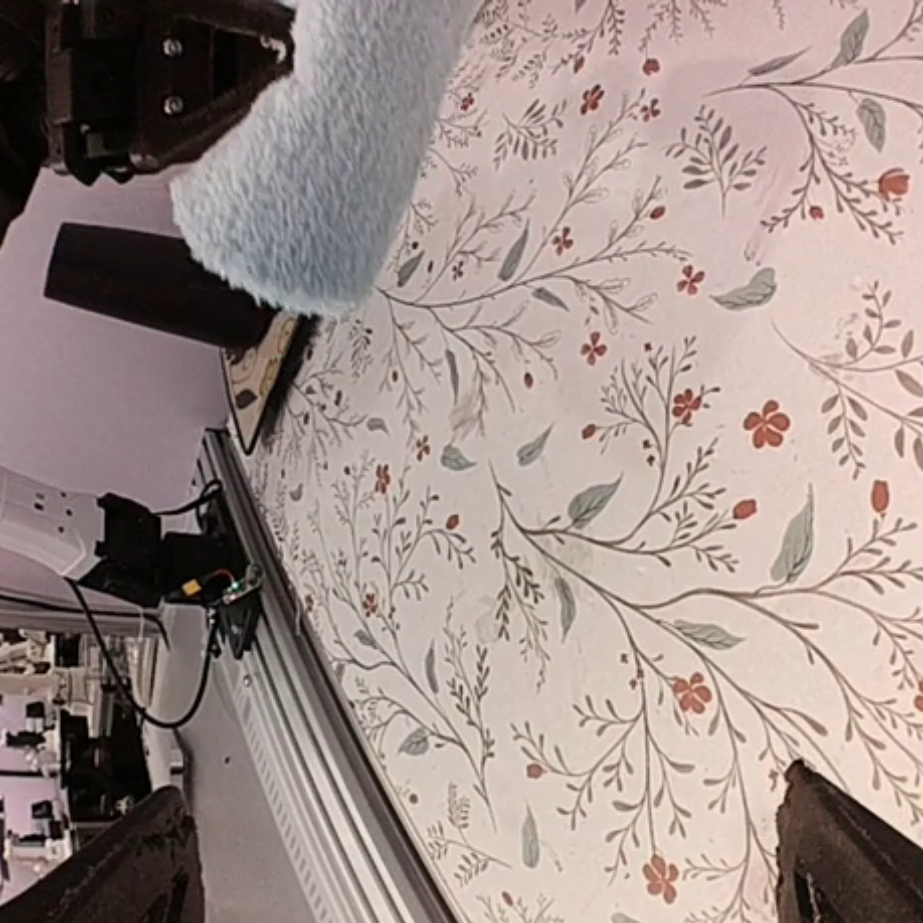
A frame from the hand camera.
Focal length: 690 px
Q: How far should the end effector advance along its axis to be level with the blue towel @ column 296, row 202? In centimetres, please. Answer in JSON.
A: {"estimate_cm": 10.0}
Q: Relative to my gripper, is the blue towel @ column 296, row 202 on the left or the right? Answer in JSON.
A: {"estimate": "left"}
